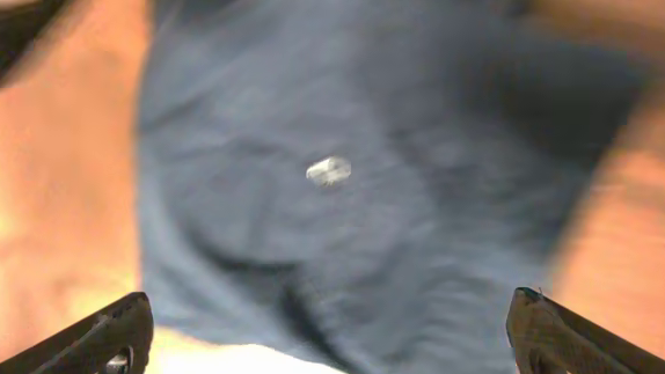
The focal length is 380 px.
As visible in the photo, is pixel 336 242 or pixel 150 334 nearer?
pixel 150 334

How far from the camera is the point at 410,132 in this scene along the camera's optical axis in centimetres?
22.6

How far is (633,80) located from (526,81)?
4.8 centimetres

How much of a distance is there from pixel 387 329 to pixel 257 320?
0.092 meters

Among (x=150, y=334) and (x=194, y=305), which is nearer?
(x=150, y=334)

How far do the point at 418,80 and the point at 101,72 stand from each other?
0.861 feet

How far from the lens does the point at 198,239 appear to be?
10.97 inches

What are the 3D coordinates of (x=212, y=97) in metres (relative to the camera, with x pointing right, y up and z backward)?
(-0.088, 0.065, -0.273)

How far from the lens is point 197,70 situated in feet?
0.908

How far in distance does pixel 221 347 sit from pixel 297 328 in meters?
0.065

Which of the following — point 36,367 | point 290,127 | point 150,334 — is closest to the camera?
point 36,367

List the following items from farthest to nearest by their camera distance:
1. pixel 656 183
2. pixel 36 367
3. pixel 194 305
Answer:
pixel 194 305
pixel 656 183
pixel 36 367

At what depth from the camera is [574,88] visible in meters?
0.197

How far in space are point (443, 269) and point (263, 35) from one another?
0.635 ft

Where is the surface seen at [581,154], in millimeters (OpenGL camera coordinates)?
(130, 17, -197)

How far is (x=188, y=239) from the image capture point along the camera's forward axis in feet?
0.925

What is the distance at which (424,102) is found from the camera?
0.731ft

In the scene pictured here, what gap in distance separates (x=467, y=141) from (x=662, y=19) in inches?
4.17

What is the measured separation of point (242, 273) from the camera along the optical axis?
26.6 centimetres

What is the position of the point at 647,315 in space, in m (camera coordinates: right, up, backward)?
(0.157, -0.064, -0.188)

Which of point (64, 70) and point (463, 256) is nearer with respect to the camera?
point (463, 256)

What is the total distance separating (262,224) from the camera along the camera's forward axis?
26.0cm

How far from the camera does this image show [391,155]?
0.230 m
